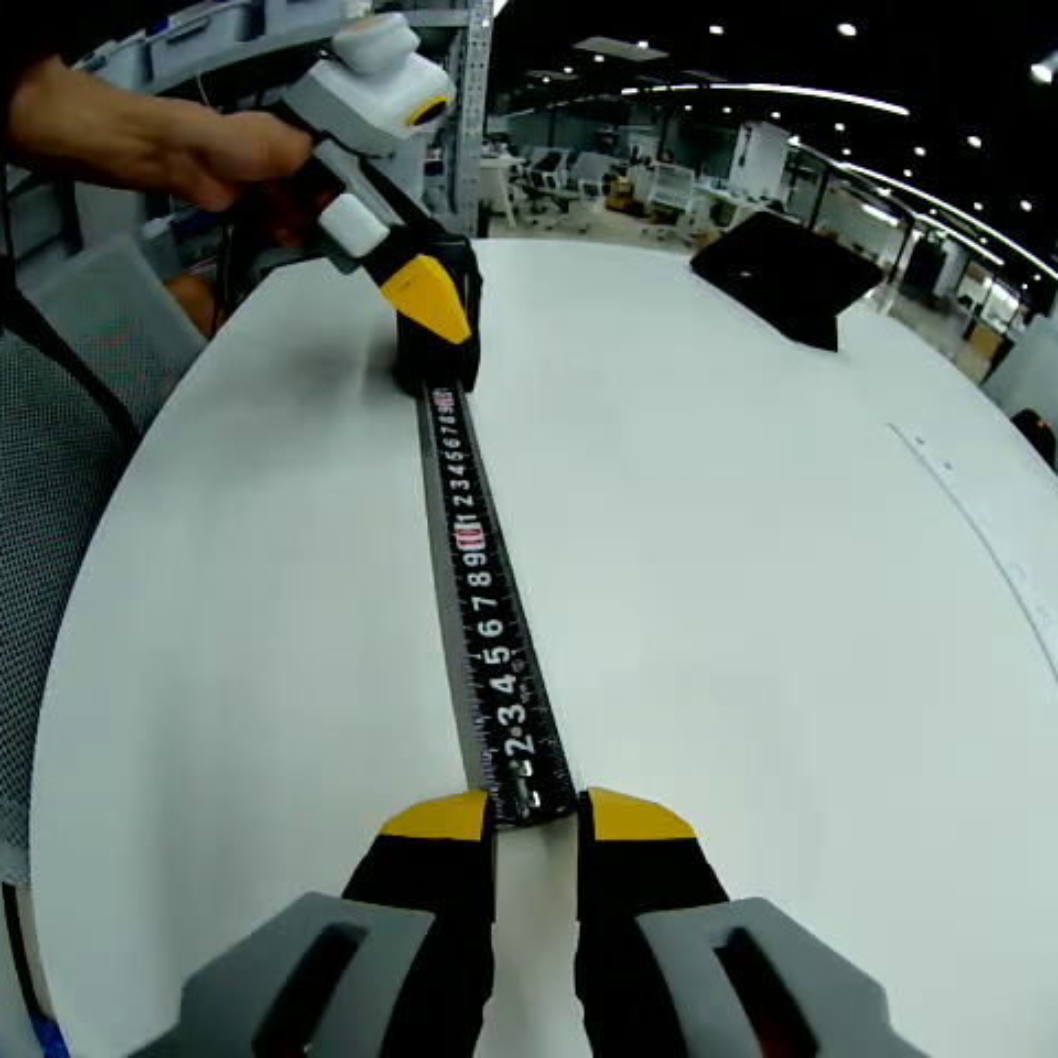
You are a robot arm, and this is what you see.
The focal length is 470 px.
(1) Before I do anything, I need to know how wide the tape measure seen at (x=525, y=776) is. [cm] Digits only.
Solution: 2.6
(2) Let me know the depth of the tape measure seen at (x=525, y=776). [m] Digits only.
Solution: 0.116
